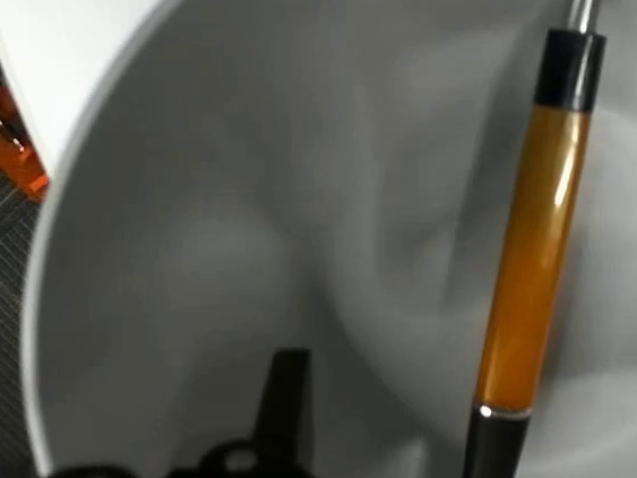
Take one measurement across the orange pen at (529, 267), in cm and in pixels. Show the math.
Actual span: about 1.3 cm
Endpoints: (499, 262), (561, 274)
Span in pixels = sqrt((561 - 499)^2 + (274 - 262)^2) = 63 px
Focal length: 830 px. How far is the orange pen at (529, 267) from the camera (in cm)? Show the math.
Depth = focal length * actual span / span in pixels = 830 * 1.3 / 63 = 17.1 cm
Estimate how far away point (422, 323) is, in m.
0.191
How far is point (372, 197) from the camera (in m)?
0.180
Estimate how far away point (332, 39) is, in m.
0.141
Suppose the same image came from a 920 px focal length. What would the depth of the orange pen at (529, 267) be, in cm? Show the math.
Depth = focal length * actual span / span in pixels = 920 * 1.3 / 63 = 19.0 cm
